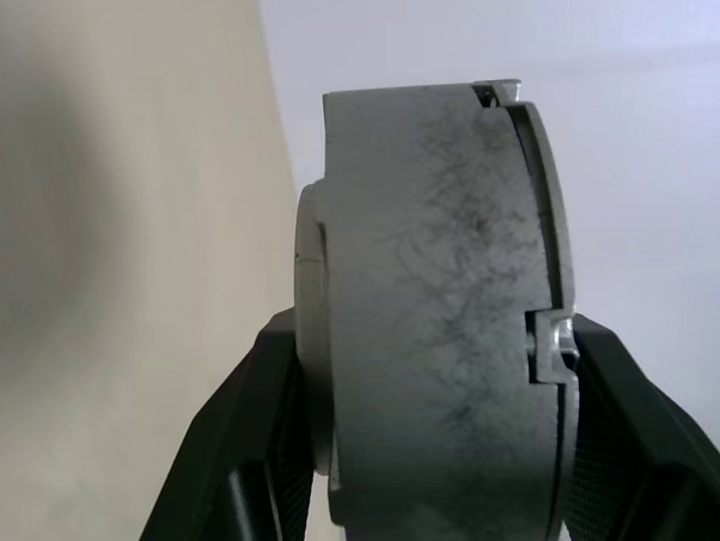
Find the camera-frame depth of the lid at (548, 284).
It's roughly 63 mm from the lens.
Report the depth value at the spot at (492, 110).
The depth is 76 mm.
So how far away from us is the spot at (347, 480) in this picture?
I'd say 63 mm.
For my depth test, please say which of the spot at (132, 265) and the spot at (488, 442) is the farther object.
The spot at (132, 265) is more distant.
